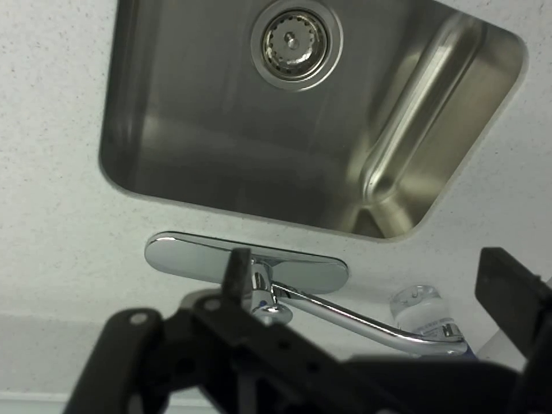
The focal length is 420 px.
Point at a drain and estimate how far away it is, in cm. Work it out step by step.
Pixel: (298, 32)
Edges: (250, 45), (341, 45)
Size in the image = 341 - 250 = 91 px
Physical size ~ 11.5 cm
Distance = focal length * physical size / size in the image = 420 * 11.5 / 91 = 53.1 cm
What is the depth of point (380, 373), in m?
0.09
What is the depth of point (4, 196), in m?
0.42
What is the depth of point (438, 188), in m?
0.52
